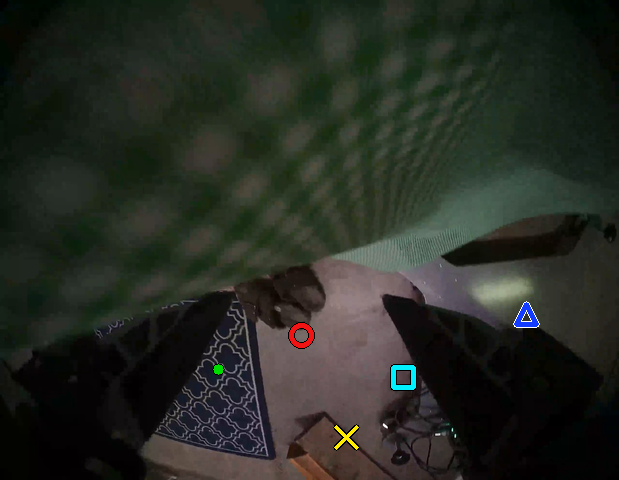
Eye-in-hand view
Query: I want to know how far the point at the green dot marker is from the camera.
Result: 0.791 m
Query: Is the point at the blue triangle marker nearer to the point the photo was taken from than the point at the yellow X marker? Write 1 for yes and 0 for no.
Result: 1
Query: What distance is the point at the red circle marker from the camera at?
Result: 0.743 m
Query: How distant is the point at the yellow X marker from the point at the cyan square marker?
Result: 0.333 m
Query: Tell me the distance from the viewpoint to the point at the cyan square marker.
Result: 0.724 m
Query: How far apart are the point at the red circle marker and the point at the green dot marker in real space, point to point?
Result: 0.340 m
